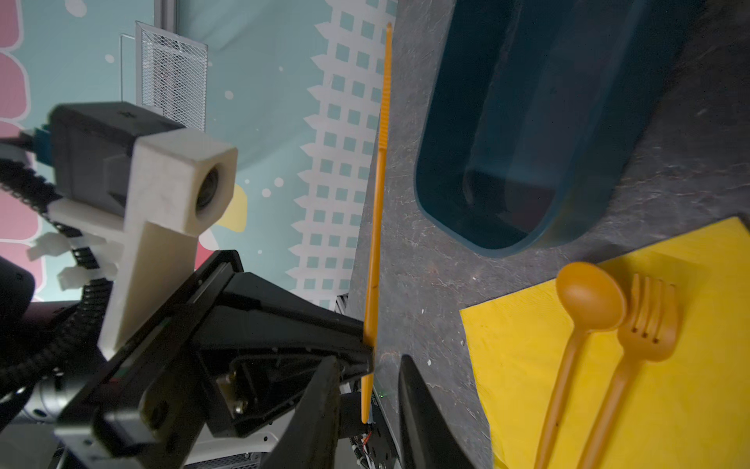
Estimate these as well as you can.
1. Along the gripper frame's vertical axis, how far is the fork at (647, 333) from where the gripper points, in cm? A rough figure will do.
down by 3
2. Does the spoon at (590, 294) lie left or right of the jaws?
right
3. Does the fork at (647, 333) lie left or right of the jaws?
right
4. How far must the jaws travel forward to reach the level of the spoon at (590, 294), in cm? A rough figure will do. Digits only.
7
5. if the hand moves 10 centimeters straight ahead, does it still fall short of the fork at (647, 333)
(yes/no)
no
